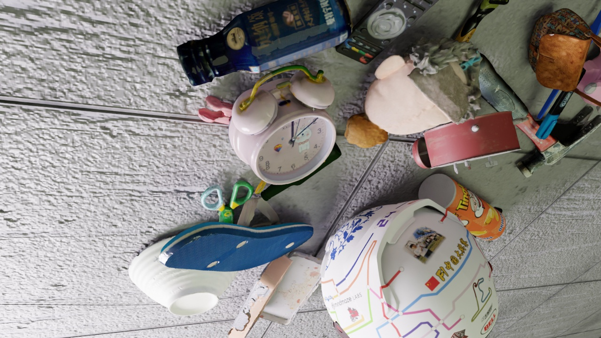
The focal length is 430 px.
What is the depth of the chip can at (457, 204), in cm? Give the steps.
Edges: (423, 181), (503, 232)
Physical span parallel to the image plane ≈ 16.5 cm
Span in the image = √((503 - 423)² + (232 - 181)²) = 95 px
Distance = focal length · physical span / span in the image = 430 · 16.5 / 95 = 74.7 cm
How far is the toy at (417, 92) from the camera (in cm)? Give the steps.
Edges: (358, 145), (478, 50)
Physical span parallel to the image plane ≈ 17.6 cm
Span in the image = √((478 - 358)² + (145 - 50)²) = 153 px
Distance = focal length · physical span / span in the image = 430 · 17.6 / 153 = 49.5 cm
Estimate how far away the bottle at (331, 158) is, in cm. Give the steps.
Edges: (263, 198), (340, 149)
Physical span parallel to the image plane ≈ 12.2 cm
Span in the image = √((340 - 263)² + (198 - 149)²) = 91 px
Distance = focal length · physical span / span in the image = 430 · 12.2 / 91 = 57.6 cm
